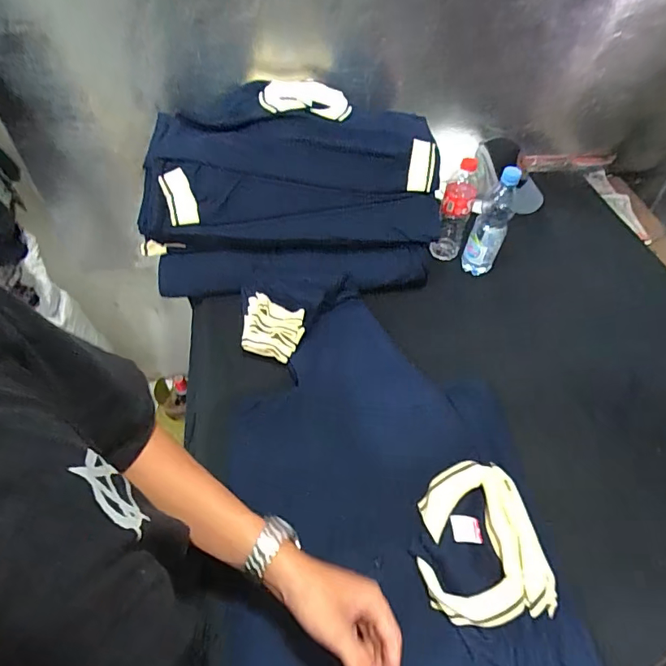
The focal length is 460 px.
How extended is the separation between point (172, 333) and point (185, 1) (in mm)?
906

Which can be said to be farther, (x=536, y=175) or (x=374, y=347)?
(x=536, y=175)

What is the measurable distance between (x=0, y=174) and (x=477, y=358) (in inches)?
43.99

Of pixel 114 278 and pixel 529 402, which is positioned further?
pixel 114 278

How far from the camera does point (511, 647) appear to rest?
533 millimetres

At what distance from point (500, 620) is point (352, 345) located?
1.595 feet

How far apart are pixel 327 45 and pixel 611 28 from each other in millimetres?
656

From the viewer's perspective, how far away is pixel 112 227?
1.215 m

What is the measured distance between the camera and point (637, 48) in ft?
3.202

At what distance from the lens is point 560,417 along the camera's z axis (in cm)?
94.3

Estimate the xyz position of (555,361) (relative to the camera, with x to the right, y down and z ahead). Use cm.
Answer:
(46.3, 5.8, 95.8)

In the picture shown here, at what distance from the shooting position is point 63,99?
3.209ft

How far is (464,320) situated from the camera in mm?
1004

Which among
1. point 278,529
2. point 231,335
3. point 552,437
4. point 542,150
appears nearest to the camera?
point 278,529

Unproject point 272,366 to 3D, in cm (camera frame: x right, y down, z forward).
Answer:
(-10.6, 5.9, 81.1)

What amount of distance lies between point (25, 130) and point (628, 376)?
1.394 m

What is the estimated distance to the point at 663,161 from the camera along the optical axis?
1.255 meters

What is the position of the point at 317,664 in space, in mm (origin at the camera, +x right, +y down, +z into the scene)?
(-19, 392, 545)

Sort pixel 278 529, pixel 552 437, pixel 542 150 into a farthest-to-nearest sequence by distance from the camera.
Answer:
pixel 542 150 → pixel 552 437 → pixel 278 529

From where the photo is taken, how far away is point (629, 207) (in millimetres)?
1162

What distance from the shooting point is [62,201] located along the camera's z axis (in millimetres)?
1177

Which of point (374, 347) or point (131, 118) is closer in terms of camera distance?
point (374, 347)

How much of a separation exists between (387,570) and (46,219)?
1.085m
